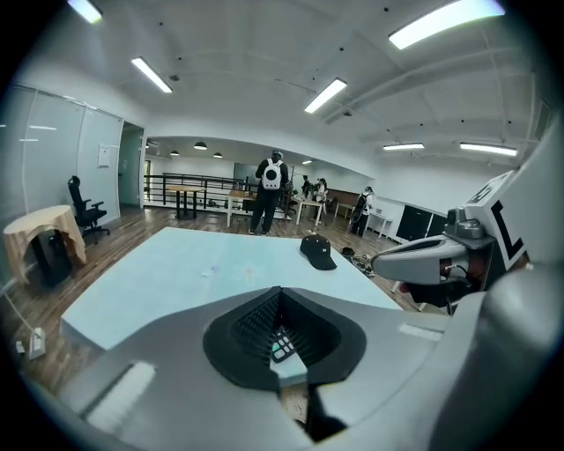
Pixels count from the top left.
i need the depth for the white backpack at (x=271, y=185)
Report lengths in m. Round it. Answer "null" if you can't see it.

That's 2.2 m.

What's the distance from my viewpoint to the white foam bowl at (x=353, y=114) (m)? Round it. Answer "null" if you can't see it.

null

